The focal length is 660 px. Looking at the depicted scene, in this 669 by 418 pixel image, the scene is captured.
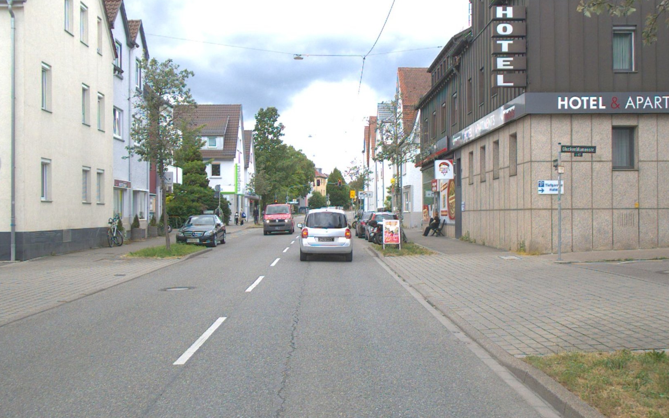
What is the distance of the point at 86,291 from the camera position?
1370cm

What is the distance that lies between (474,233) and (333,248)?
1060 cm

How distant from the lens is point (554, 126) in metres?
20.7

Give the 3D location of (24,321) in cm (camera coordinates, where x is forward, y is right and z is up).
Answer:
(1001, -466, -162)

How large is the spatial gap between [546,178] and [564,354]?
14.5m

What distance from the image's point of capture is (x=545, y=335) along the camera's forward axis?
27.0 ft

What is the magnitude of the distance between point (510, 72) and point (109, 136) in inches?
667

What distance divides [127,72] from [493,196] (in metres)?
18.4

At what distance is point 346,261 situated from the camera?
21039 millimetres

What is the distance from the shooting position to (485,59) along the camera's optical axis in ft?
86.0

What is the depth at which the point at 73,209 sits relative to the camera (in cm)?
2418

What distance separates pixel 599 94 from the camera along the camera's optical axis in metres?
20.5

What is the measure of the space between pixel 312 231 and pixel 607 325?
12075 millimetres

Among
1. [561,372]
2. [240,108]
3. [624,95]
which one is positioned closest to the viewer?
[561,372]

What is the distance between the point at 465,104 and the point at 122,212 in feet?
54.9

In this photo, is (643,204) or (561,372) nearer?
(561,372)

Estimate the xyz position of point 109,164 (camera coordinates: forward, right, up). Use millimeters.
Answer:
(28274, -9602, 1796)

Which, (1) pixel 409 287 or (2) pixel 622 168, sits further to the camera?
(2) pixel 622 168

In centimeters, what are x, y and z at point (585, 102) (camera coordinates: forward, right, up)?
(2038, 771, 314)

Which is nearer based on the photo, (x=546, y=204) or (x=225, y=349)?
(x=225, y=349)

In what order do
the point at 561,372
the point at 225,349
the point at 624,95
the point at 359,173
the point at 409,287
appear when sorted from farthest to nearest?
the point at 359,173 → the point at 624,95 → the point at 409,287 → the point at 225,349 → the point at 561,372

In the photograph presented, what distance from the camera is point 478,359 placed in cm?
723

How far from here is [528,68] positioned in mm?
20803
